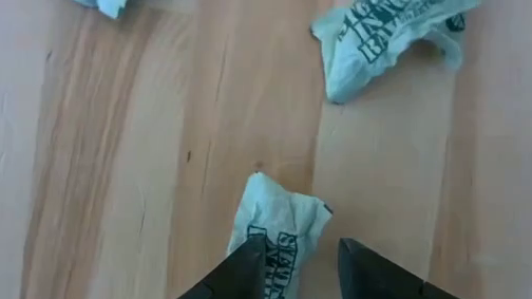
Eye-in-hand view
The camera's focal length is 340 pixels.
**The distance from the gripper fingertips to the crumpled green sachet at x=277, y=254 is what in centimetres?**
1.2 centimetres

